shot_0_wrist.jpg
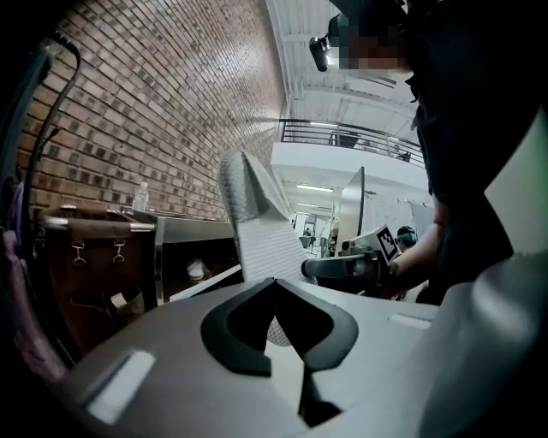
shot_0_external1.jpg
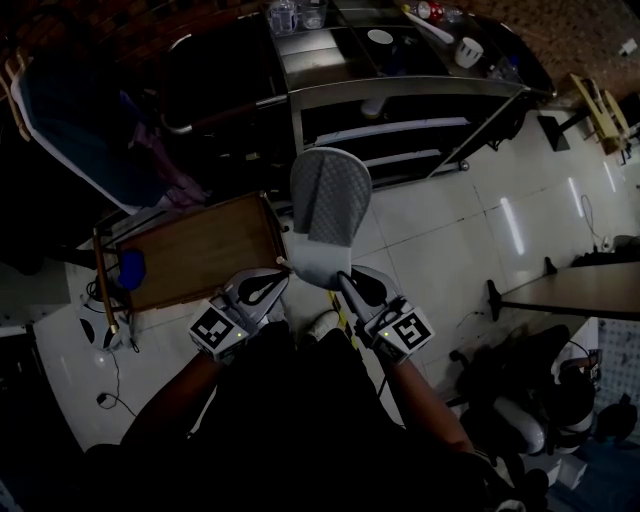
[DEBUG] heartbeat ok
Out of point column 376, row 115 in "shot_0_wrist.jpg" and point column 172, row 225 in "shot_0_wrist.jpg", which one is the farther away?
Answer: Point column 376, row 115 in "shot_0_wrist.jpg".
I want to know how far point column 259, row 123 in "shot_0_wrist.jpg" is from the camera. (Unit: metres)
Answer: 1.91 m.
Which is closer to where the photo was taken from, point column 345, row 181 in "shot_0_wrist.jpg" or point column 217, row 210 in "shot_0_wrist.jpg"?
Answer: Point column 217, row 210 in "shot_0_wrist.jpg".
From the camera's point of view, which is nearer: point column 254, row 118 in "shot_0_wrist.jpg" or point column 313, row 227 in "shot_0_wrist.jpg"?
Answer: Point column 254, row 118 in "shot_0_wrist.jpg".
